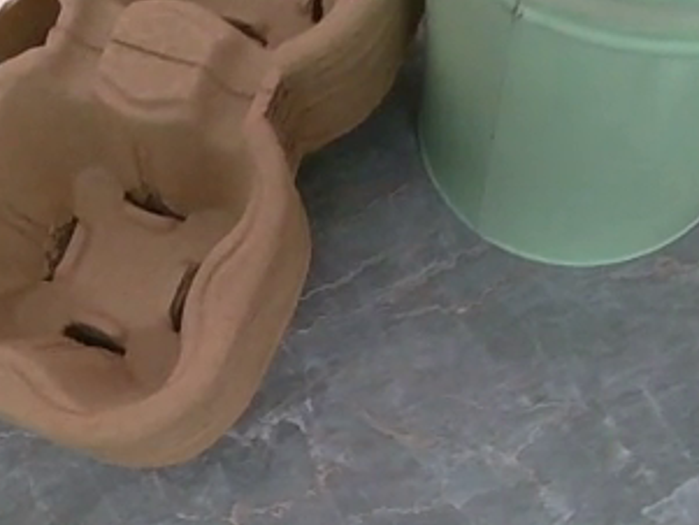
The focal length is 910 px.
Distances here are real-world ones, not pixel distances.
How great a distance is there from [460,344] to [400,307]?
0.024 metres

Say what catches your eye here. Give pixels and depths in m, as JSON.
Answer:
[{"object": "brown pulp cup carrier", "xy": [154, 200], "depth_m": 0.278}]

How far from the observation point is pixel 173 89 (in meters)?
0.245

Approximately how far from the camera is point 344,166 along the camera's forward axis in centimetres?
33.2

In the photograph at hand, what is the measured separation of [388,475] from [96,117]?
0.479 ft

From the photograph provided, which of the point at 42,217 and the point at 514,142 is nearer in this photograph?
the point at 514,142

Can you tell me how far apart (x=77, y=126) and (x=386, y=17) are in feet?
0.311

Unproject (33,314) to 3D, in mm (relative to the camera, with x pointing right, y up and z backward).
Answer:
(-98, -16, -271)

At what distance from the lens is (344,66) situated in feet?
0.847

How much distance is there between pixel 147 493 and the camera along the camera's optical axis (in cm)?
30.0

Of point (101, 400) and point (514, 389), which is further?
point (514, 389)

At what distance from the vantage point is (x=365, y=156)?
33.2 cm

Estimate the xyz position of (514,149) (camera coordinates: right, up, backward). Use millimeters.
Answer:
(43, 29, -248)

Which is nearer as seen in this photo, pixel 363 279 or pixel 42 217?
pixel 42 217

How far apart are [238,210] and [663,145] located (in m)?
0.111

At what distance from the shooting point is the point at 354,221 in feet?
1.066

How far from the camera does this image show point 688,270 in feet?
1.022

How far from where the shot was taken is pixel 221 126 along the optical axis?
0.814 ft
